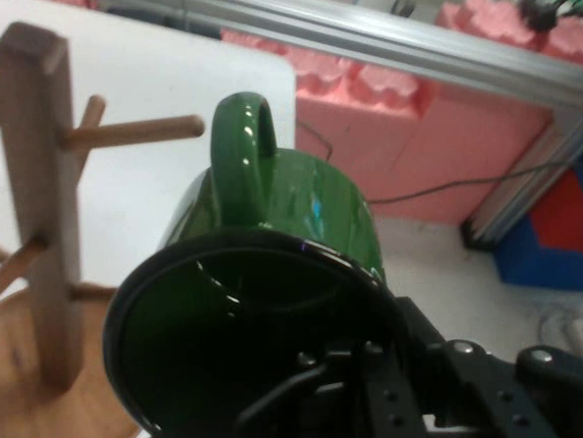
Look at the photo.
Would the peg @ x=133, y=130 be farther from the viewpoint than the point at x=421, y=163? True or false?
false
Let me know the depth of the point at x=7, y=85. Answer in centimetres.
21.9 cm
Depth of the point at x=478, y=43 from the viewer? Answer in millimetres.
1106 mm
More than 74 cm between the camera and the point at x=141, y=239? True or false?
false
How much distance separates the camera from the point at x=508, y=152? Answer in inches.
54.0 in
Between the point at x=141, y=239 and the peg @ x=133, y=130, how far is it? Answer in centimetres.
36.0 cm
